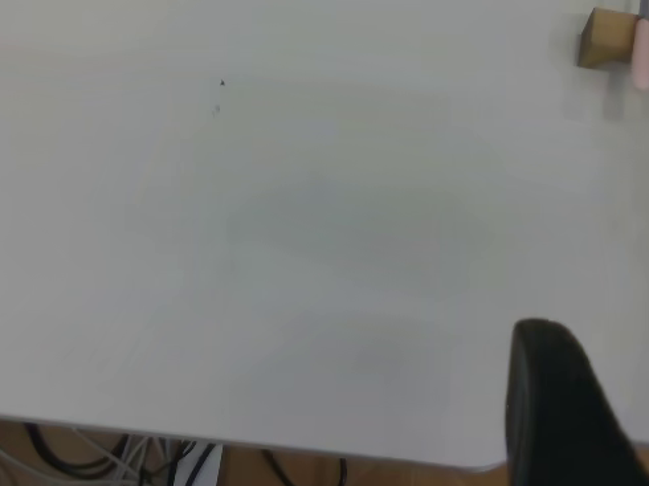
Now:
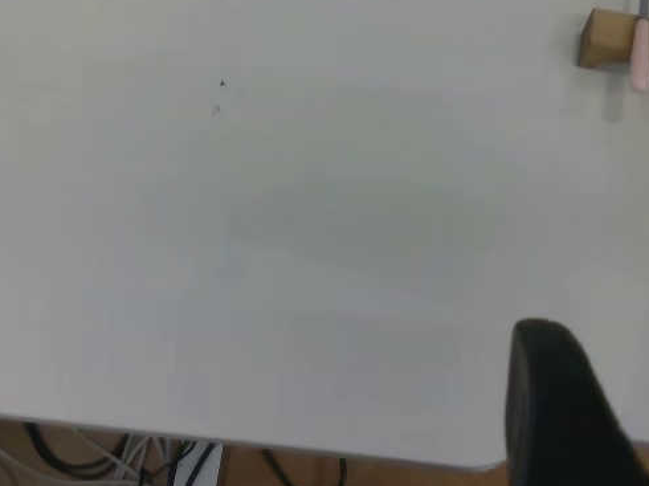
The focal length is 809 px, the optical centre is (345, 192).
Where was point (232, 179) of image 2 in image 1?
[231, 179]
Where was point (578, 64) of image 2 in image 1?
[578, 64]
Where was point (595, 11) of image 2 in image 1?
[596, 10]
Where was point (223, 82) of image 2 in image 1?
[222, 81]
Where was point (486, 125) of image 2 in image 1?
[486, 125]
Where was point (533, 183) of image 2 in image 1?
[533, 183]
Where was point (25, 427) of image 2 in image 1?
[25, 427]
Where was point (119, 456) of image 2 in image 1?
[119, 456]
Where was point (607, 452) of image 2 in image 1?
on the gripper
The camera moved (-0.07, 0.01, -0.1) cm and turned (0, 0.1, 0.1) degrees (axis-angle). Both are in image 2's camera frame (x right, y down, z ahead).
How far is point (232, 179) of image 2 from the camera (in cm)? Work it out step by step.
Same point in image 1: (231, 179)
Lens distortion: small
With the camera's turn undone = (231, 179) rotated by (0, -0.1, -0.1) degrees = (230, 179)
Parallax in x = 230 - 232 = -2 px, too small to triangulate
Depth ≈ 51.8 cm
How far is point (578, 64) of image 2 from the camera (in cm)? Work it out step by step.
Same point in image 1: (578, 64)
Lens distortion: small
With the camera's turn undone = (578, 64) rotated by (0, -0.1, -0.1) degrees = (576, 64)
Parallax in x = 576 - 578 = -2 px, too small to triangulate
Depth ≈ 56.4 cm
